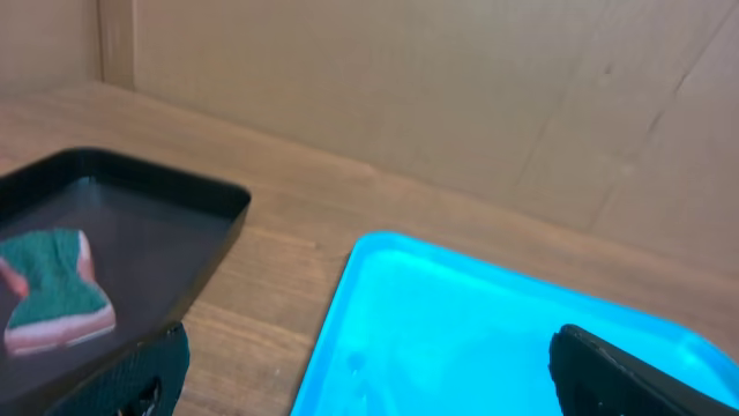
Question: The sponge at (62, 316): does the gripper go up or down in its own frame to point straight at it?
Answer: down

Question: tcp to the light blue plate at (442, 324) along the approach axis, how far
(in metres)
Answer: approximately 0.196 m

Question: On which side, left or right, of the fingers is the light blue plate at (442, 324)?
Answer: right

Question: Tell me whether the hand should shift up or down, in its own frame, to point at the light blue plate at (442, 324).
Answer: down

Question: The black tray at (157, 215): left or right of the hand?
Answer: left

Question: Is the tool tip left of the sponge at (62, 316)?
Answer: no

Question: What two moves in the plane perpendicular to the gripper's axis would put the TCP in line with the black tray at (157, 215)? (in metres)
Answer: left by 0.210 m, down by 0.095 m

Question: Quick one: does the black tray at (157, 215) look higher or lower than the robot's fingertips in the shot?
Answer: higher

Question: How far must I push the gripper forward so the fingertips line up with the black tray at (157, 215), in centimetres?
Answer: approximately 25.7 cm

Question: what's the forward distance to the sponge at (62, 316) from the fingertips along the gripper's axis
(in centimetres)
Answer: approximately 10.3 cm

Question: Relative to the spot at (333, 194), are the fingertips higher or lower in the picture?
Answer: lower

